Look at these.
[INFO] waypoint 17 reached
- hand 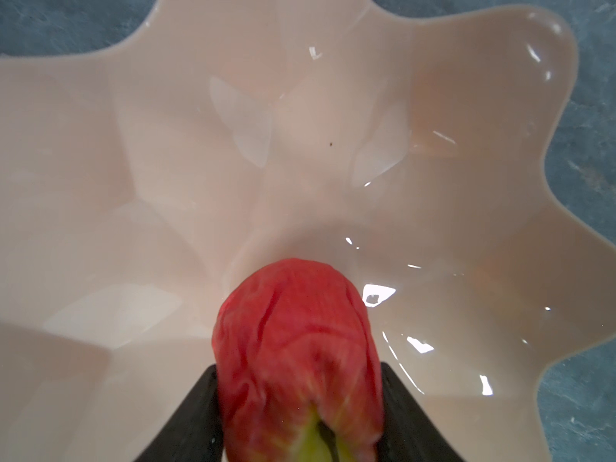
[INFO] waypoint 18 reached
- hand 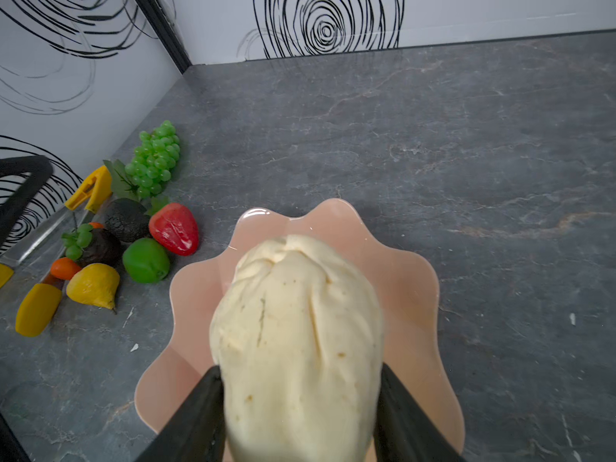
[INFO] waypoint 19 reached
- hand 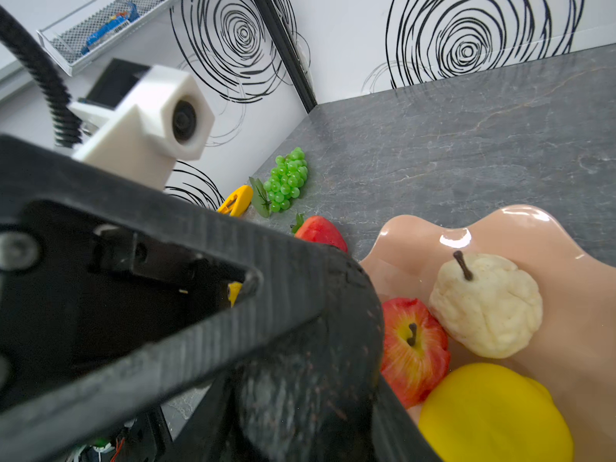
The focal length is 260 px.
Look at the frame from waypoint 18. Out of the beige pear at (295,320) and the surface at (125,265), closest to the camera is the beige pear at (295,320).
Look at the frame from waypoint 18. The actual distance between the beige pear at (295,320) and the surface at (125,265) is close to 33.6 cm.
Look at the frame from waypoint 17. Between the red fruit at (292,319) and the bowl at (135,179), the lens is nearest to the red fruit.
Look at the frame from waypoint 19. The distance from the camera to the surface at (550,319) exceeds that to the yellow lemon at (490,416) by 4.8 cm.
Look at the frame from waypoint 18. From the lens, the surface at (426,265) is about 19.7 cm away.
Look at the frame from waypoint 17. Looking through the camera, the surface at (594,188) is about 18.1 cm away.
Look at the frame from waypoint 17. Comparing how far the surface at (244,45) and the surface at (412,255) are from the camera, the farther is the surface at (412,255).
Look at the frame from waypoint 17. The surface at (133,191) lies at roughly 10.1 cm from the camera.
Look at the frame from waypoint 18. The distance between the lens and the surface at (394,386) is 8.0 cm.
